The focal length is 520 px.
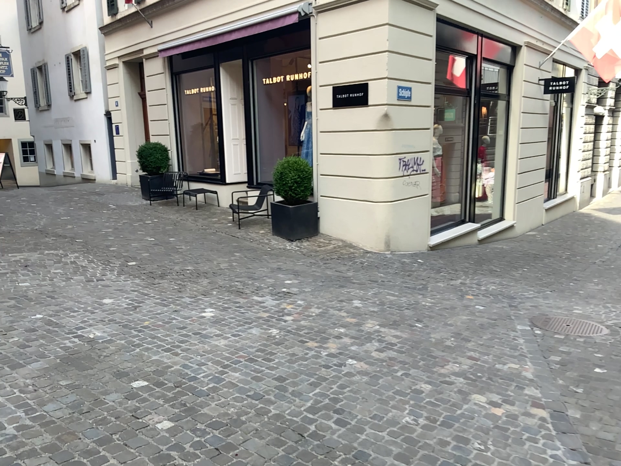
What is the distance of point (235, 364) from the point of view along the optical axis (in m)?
3.68

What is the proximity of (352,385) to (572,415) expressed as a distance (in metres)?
1.36

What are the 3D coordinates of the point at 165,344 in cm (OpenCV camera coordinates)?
(-108, 86, 398)

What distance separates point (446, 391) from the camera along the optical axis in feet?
11.3

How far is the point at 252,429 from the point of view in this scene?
110 inches

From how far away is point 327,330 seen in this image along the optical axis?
4555 mm

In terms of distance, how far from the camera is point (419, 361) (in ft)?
13.0

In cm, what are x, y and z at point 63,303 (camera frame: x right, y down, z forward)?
(-227, 66, 486)

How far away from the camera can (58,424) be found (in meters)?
2.71

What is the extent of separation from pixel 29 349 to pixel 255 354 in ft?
5.27

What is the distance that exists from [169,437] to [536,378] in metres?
2.60

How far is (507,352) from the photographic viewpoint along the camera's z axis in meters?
4.32

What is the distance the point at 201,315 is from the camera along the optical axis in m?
4.76

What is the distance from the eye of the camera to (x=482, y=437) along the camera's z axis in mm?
2867

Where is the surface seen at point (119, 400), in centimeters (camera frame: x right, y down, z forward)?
(-109, 98, 303)
